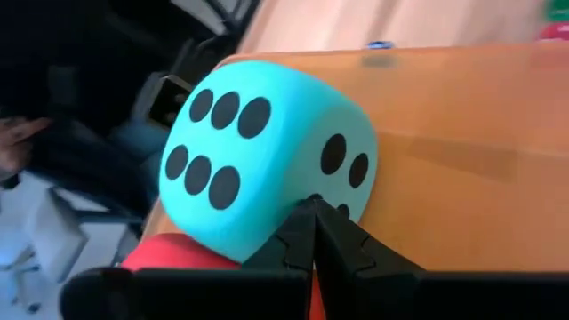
Input: When you look at this picture and think about how far things are from the camera, which would you say is nearer, point (276, 213) or point (104, 135)?
Output: point (276, 213)
Input: Where along the depth axis is point (507, 100), counting from the camera (m)? A rough figure will do. Just the number.
Output: 0.13
Input: Depth reading at point (233, 92) (m)? A rough figure will do. Just the number.
Output: 0.12
Input: Depth order question: does point (386, 257) come after point (223, 84) going away from the camera?
Output: No
Input: What's the z-distance of point (245, 79) from the camera (m)? A rough figure will do. Just the number.
Output: 0.12
